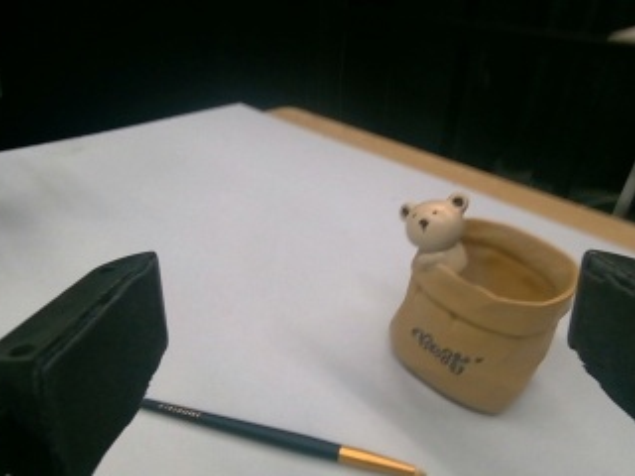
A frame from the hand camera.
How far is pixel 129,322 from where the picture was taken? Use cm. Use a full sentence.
In camera coordinates, pixel 129,322 has a depth of 7 centimetres.
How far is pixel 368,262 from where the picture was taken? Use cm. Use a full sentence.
In camera coordinates, pixel 368,262 has a depth of 34 centimetres.
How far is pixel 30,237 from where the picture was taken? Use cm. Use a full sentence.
In camera coordinates, pixel 30,237 has a depth of 35 centimetres.
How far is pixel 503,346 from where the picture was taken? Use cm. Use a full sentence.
In camera coordinates, pixel 503,346 has a depth of 20 centimetres.
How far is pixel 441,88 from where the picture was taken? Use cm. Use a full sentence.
In camera coordinates, pixel 441,88 has a depth of 147 centimetres.
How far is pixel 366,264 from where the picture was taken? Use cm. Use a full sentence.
In camera coordinates, pixel 366,264 has a depth of 34 centimetres.
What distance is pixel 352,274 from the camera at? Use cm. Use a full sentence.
From where the picture was taken, pixel 352,274 is about 33 centimetres away.
